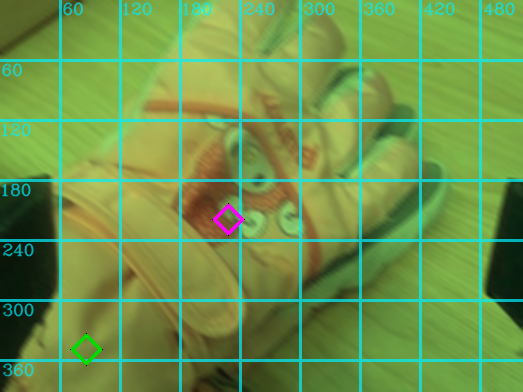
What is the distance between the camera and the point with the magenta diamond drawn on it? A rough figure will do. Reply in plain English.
The camera's distance to the point with the magenta diamond drawn on it comes out to 18 centimetres.
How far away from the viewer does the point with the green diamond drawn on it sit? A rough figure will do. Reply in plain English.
Looking through the camera, the point with the green diamond drawn on it is about 14 centimetres away.
